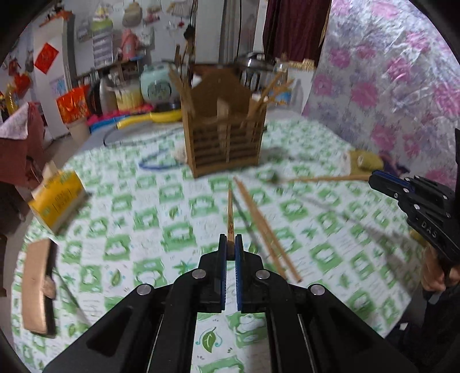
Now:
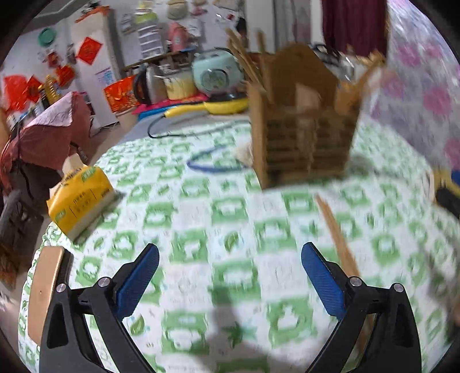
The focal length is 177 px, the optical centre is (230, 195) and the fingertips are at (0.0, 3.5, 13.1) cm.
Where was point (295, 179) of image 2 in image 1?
[218, 168]
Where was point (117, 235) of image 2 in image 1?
[92, 222]
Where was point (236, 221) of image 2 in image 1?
[176, 199]
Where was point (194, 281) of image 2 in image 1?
[151, 239]
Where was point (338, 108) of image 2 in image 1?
[249, 114]
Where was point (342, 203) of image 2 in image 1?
[256, 181]
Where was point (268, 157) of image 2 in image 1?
[195, 154]
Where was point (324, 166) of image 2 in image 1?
[241, 157]
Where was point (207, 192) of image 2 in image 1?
[155, 183]
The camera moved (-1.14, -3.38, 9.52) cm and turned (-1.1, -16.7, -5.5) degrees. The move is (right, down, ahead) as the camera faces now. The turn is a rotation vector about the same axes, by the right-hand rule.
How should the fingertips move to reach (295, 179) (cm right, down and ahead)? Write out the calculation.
In image 1: (218, 168)
Lens distortion: too large to triangulate
Estimated depth ≈ 23.9 cm
Right of the camera ≈ 9.2 cm
Down from the camera ≈ -2.3 cm
From the fingertips = (right, down, depth) − fingertips = (9.2, -2.3, 23.9) − (0.0, 3.5, 13.1) = (9.2, -5.8, 10.8) cm
Between the fingers? no
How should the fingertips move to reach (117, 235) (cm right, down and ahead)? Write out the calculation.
In image 1: (92, 222)
Lens distortion: too large to triangulate
Estimated depth ≈ 20.1 cm
Right of the camera ≈ -15.5 cm
Down from the camera ≈ 5.4 cm
From the fingertips = (right, down, depth) − fingertips = (-15.5, 5.4, 20.1) − (0.0, 3.5, 13.1) = (-15.5, 1.9, 7.0) cm
Between the fingers? no
